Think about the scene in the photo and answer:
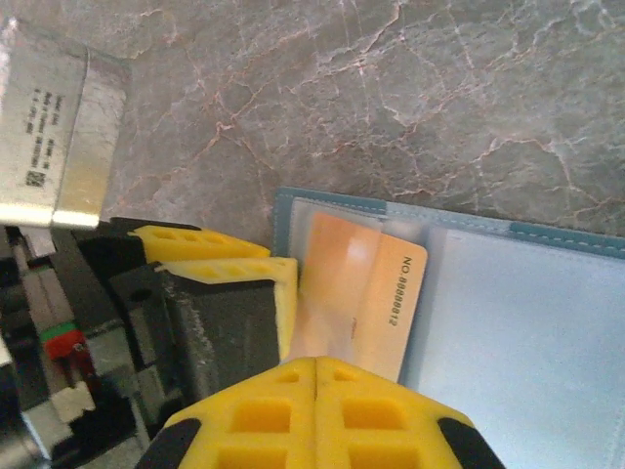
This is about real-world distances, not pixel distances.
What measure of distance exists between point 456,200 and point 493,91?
0.116 feet

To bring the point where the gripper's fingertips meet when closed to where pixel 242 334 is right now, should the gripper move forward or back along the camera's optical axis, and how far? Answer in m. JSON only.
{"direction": "forward", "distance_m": 0.033}

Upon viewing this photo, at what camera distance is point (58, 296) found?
0.103 meters

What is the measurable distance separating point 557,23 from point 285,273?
0.115 meters

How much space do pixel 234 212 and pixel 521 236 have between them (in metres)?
0.134

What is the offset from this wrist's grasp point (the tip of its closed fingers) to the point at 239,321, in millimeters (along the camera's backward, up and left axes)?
(-30, 6, 25)

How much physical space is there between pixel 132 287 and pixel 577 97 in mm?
137

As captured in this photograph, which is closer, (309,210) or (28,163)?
(28,163)

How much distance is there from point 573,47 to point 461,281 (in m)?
0.075

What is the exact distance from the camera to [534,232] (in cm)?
11.3

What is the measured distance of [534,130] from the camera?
110 mm

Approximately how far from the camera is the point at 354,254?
149 millimetres

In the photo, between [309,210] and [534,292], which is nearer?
[534,292]

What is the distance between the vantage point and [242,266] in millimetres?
142

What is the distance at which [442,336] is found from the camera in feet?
0.442

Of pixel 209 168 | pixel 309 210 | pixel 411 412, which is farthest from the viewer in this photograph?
pixel 209 168

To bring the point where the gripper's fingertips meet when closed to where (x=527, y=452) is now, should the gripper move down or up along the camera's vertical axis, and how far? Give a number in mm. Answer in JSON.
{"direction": "down", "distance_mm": 36}

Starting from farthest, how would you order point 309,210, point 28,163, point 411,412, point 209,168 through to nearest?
point 209,168, point 309,210, point 28,163, point 411,412

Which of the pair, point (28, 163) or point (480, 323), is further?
point (480, 323)

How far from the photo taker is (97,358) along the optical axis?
0.302ft

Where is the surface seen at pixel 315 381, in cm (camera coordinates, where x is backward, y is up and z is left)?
(-7.6, -3.0, 0.0)

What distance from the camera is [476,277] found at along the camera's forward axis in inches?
4.93

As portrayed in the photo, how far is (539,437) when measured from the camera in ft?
0.388

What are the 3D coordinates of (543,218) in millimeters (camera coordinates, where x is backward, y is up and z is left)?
(-111, 4, -67)

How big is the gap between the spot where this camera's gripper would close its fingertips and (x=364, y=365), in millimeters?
59

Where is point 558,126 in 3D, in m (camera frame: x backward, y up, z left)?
(-0.107, 0.030, -0.068)

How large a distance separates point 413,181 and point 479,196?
23 mm
